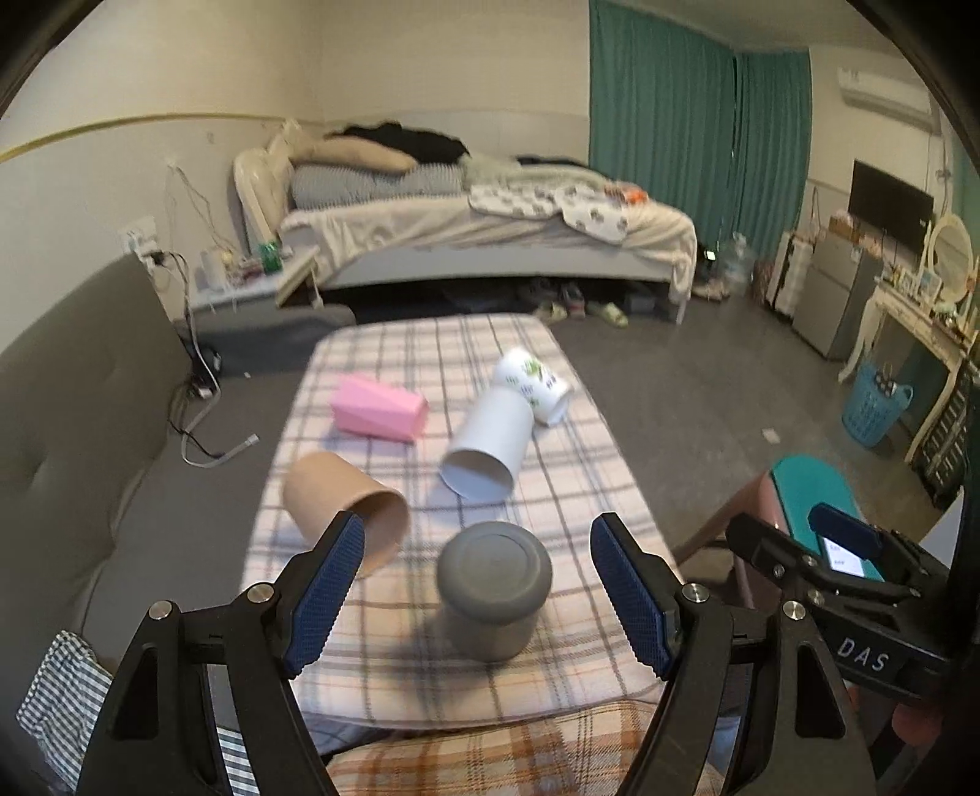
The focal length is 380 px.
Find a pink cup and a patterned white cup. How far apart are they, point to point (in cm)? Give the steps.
Pink cup: at (380, 408), depth ≈ 39.3 cm
Patterned white cup: at (533, 383), depth ≈ 41.5 cm
Difference in the image plane ≈ 16.8 cm
Depth difference = 41.5 - 39.3 = 2.2 cm
Total distance = √(difference in the image plane² + depth difference²) = √(16.8² + 2.2²) = 16.9 cm
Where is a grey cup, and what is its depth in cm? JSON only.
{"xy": [493, 588], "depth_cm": 18.9}
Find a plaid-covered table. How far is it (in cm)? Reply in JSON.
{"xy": [552, 509], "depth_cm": 34.9}
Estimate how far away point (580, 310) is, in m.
1.786
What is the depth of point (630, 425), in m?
1.201
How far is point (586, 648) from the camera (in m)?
0.243
